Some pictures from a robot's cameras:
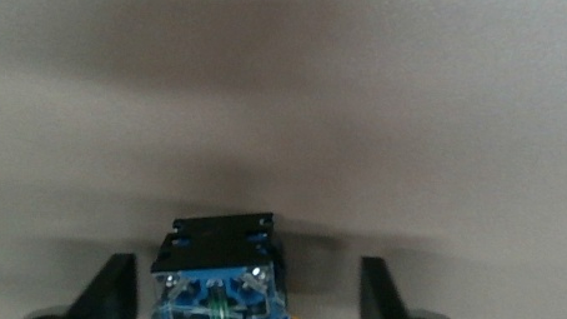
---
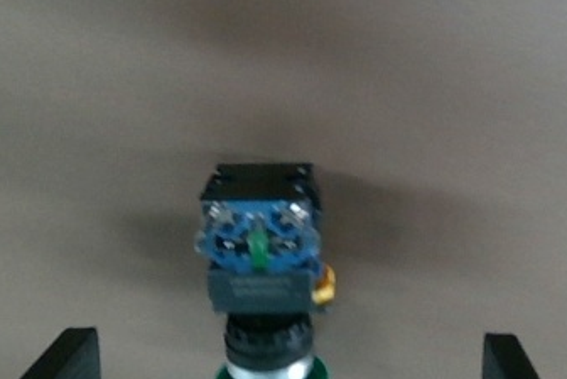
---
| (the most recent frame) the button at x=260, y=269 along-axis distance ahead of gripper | 3.5 centimetres. |
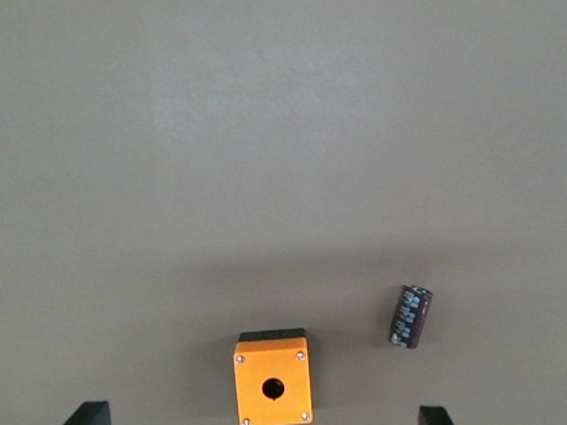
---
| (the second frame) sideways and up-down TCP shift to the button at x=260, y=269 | Left: 1.3 centimetres, up: 0.8 centimetres. |
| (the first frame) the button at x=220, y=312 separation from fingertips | 3.5 centimetres. |
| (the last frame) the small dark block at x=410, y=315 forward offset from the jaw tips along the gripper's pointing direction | 37.0 centimetres. |
